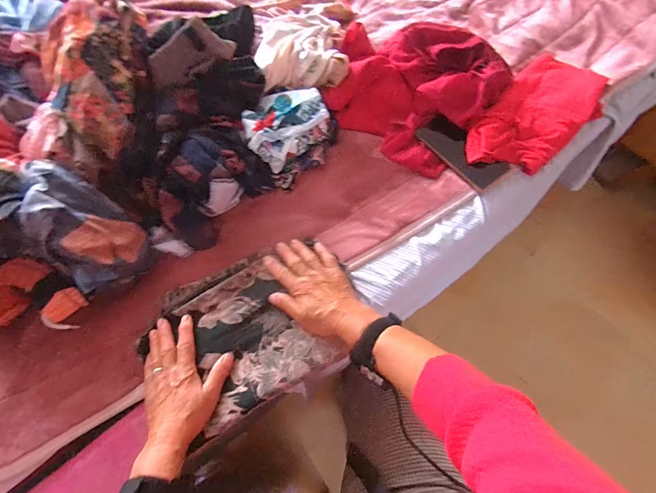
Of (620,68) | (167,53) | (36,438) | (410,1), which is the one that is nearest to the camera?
(36,438)

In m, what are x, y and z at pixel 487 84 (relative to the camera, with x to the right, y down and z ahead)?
(0.288, -0.292, 0.576)

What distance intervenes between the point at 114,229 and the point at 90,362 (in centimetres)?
19.8

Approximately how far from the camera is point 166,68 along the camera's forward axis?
529 mm

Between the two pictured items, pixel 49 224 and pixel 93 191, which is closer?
pixel 49 224

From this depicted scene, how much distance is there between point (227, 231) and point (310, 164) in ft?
0.619

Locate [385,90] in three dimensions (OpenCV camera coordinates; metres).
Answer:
(0.110, -0.299, 0.613)

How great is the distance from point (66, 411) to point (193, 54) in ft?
1.910

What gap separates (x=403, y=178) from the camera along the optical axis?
0.575 m

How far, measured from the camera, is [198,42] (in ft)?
1.764

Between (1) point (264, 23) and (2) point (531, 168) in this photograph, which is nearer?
(2) point (531, 168)

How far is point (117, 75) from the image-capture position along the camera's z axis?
50.1 cm

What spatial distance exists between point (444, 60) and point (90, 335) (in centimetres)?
77.1

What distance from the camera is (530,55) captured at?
0.675 m

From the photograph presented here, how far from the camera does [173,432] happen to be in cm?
38.1

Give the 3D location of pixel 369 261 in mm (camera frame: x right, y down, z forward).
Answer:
(66, 24, 515)

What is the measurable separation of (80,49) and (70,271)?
32.9cm

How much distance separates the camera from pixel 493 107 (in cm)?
57.5

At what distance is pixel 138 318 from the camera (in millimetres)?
482

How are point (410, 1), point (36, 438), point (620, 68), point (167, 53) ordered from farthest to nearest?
point (410, 1) → point (620, 68) → point (167, 53) → point (36, 438)

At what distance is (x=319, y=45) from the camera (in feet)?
1.996

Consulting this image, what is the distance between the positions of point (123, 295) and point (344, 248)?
0.349 metres

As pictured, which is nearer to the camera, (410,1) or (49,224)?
(49,224)
